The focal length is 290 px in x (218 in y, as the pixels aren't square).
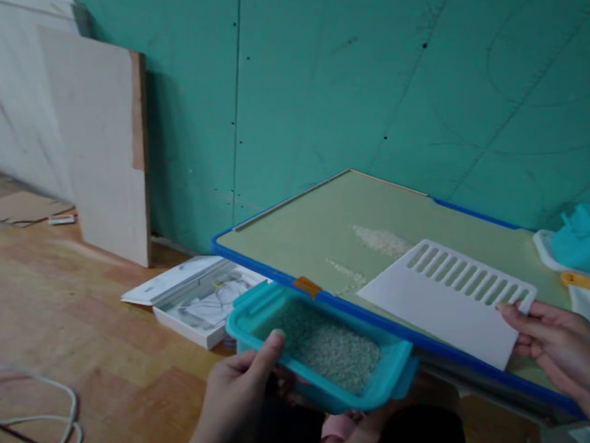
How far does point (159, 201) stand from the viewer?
51.93 inches

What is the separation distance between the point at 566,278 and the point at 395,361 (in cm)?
35.7

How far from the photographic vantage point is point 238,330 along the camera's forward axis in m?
0.315

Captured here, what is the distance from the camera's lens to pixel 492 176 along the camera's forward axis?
54.6 cm

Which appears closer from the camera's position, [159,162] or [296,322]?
[296,322]

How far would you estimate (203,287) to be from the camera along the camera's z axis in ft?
3.639

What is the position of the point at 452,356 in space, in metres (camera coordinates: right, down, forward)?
(0.173, 0.197, 0.292)

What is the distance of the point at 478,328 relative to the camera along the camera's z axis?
282 mm

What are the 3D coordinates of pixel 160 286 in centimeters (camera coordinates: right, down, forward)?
(-46.5, 30.8, 111.3)

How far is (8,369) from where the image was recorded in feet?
3.102

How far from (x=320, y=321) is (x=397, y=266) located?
6.44 inches

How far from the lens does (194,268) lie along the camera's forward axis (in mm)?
1204

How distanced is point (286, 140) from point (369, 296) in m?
0.585

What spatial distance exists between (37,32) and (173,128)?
0.428 m

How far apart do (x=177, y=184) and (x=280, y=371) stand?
3.390 ft

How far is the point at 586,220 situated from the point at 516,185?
0.500ft

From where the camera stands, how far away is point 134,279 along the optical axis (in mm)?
1260

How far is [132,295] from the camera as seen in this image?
1127 mm

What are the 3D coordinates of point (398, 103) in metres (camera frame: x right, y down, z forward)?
(0.206, -0.305, 0.566)
